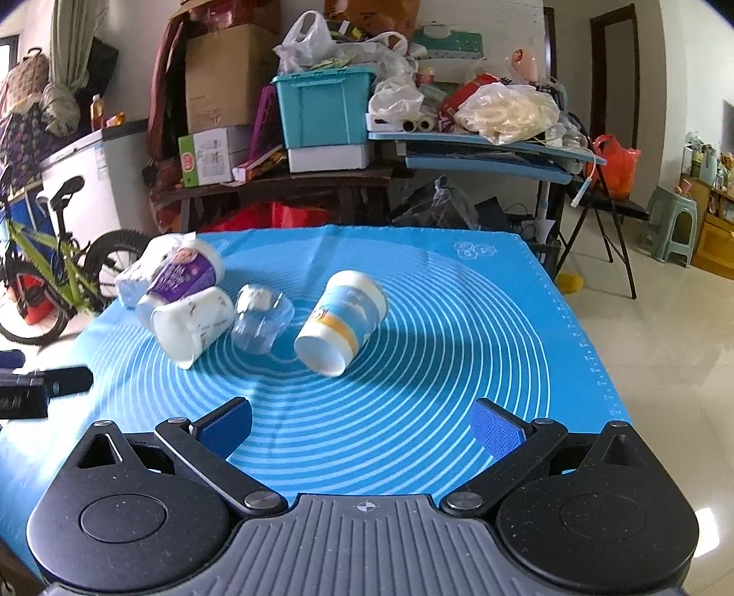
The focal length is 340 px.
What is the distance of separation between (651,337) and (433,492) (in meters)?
1.389

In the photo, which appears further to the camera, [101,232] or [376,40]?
[101,232]

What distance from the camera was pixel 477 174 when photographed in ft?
3.951

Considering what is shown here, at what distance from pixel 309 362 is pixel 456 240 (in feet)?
1.241

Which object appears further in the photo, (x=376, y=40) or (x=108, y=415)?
(x=376, y=40)

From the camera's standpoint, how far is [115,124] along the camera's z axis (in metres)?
1.030

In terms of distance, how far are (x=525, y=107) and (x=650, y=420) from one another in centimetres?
99.4

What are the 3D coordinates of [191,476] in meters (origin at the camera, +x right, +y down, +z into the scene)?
(-0.041, 0.036, 0.067)

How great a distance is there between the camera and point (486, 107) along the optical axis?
78.9 centimetres

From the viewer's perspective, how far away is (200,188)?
1134 millimetres

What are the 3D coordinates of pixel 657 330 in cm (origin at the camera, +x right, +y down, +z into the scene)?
(123.8, 3.4, 106.5)

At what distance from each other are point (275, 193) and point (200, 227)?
1.183ft

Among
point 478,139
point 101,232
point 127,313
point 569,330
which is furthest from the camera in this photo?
point 101,232

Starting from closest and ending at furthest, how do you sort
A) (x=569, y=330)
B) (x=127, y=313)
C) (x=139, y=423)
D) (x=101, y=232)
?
(x=139, y=423) → (x=569, y=330) → (x=127, y=313) → (x=101, y=232)

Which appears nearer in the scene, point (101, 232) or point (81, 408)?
point (81, 408)

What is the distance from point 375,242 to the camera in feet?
1.889

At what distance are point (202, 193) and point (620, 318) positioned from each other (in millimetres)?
1757

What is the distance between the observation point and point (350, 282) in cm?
32.6

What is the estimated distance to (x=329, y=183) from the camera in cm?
108.1

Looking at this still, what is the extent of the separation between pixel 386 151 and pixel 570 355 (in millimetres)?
1025

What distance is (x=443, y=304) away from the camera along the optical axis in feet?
1.331

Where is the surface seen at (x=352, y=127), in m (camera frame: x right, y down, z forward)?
(-0.043, -0.628, 0.977)

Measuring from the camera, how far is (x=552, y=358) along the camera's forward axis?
1.033ft
